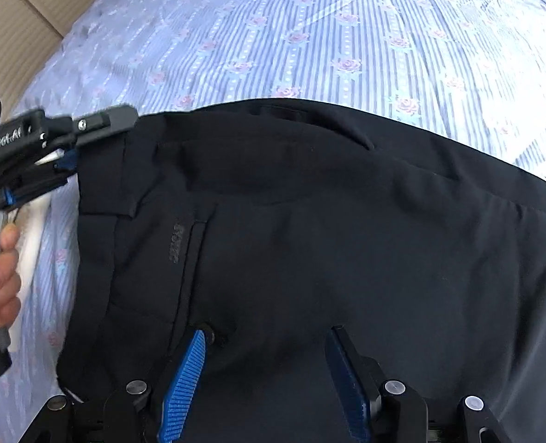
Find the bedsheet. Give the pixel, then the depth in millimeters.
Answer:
[352, 31], 245 millimeters

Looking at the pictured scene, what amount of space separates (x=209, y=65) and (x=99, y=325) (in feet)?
0.871

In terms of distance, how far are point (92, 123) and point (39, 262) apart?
0.176 meters

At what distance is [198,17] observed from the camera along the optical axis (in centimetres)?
30.7

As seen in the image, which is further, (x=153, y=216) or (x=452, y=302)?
(x=153, y=216)

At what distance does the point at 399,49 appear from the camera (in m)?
0.228

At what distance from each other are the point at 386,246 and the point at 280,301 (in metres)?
0.072

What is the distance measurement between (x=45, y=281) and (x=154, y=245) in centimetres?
15.5

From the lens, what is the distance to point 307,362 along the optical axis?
0.475 ft

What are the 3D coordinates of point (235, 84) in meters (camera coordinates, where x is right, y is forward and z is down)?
(-0.033, 0.241, -0.128)

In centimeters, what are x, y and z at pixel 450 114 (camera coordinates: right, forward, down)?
(15.1, 19.7, -9.6)

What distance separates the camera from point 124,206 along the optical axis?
0.633 feet

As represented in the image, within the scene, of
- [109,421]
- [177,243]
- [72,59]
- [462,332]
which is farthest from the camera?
[72,59]

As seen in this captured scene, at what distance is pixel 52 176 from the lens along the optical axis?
173 mm

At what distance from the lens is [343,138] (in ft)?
0.606

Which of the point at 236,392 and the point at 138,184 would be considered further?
the point at 138,184

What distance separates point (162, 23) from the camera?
32.6 cm

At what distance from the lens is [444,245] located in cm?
15.5
